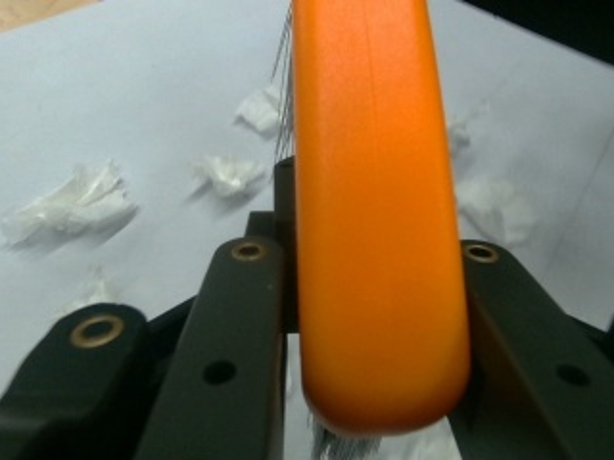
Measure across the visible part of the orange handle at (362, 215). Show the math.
Actual size ≈ 2.9 cm
Edges: (296, 220), (454, 210)
Size in the image = √((454 − 296)² + (220 − 210)²) = 158 px
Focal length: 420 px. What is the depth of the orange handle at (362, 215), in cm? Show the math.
Depth = focal length × actual size / size in the image = 420 × 2.9 / 158 = 7.7 cm
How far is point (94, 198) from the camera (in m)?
0.213
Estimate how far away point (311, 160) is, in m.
0.077
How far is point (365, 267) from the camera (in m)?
0.070
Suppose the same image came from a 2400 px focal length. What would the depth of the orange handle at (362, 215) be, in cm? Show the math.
Depth = focal length × actual size / size in the image = 2400 × 2.9 / 158 = 44.1 cm
